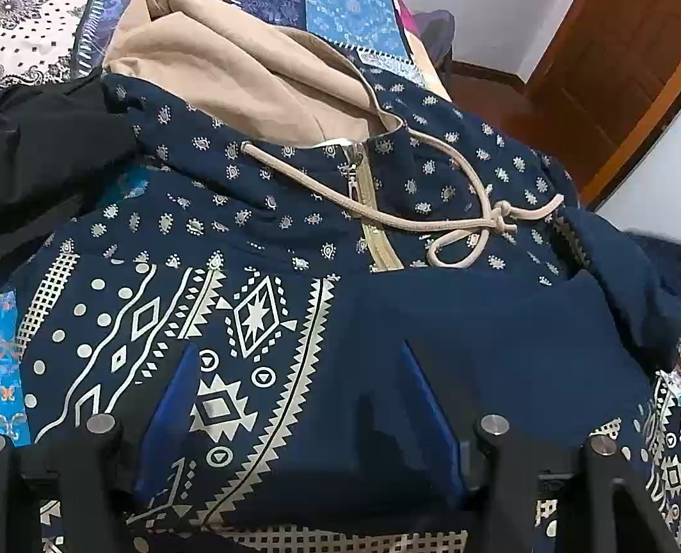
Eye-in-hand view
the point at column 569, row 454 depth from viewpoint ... 7.1 cm
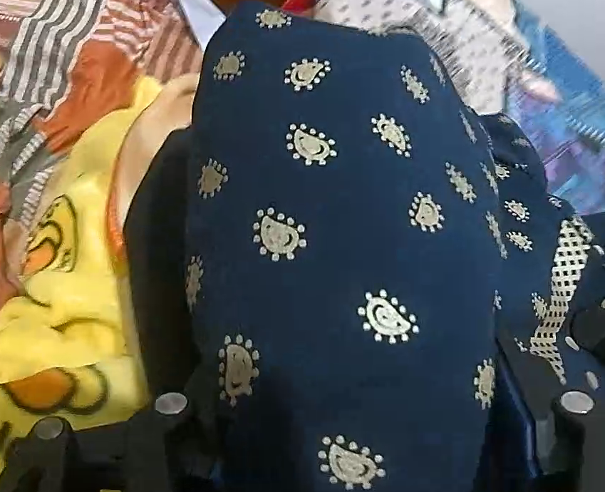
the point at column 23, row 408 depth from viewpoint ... 15.7 cm
